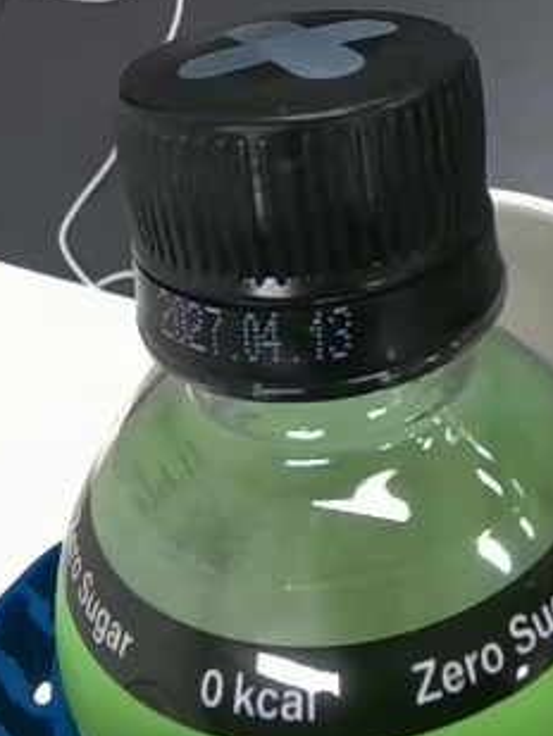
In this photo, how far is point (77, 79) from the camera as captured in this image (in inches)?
57.41

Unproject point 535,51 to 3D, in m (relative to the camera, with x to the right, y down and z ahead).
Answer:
(0.364, -0.446, 1.250)

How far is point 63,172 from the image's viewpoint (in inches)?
56.16

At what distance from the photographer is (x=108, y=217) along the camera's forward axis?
1390 millimetres

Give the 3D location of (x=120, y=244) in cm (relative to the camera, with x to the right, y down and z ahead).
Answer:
(-22.4, -18.2, 137.4)

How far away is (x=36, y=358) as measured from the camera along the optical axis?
0.56m

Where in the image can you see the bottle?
[358,594]

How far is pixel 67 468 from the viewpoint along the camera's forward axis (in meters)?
0.55

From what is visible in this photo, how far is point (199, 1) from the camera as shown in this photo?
1.43m

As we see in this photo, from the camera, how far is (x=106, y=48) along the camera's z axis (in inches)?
57.36

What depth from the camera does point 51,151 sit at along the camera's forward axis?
56.75 inches
